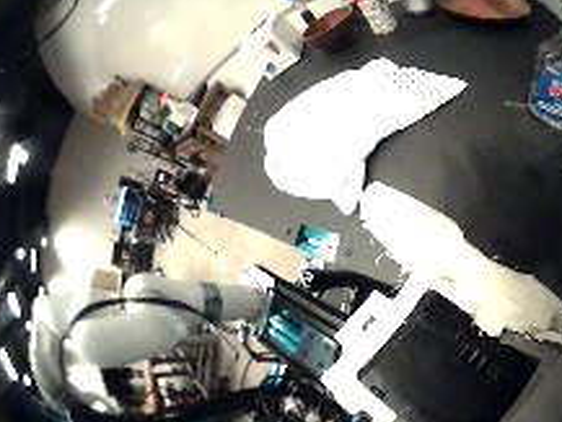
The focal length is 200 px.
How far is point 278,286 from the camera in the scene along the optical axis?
1.588 feet

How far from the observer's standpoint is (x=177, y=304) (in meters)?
0.316

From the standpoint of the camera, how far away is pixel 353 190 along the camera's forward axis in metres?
0.283

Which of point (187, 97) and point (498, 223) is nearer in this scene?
point (498, 223)

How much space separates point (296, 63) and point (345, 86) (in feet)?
1.449

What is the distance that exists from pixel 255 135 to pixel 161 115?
1.157 metres

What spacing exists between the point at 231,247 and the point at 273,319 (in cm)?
166.3

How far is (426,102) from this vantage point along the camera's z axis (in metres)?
0.237

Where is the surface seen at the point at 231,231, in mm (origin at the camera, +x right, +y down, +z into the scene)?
(-534, 219, 2140)

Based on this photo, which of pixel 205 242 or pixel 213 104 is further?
pixel 205 242

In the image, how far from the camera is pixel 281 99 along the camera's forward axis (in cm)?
60.4

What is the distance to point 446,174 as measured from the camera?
0.209 meters

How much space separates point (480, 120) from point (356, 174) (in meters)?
0.222

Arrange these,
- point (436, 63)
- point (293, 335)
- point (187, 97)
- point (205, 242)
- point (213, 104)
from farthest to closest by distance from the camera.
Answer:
1. point (205, 242)
2. point (187, 97)
3. point (213, 104)
4. point (293, 335)
5. point (436, 63)

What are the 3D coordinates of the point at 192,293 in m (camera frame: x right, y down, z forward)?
(-0.191, 0.170, 0.391)

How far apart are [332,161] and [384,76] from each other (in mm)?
186

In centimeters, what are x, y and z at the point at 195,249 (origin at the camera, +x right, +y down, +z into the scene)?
(-122.4, 53.6, 273.9)

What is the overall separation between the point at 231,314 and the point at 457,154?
1.796ft

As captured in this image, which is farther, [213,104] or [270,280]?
[213,104]

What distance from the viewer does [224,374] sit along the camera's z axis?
167.7 cm

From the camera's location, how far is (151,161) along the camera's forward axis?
4288 millimetres

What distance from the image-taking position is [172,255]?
11.705 feet

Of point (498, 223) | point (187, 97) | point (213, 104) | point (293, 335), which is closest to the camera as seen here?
point (498, 223)
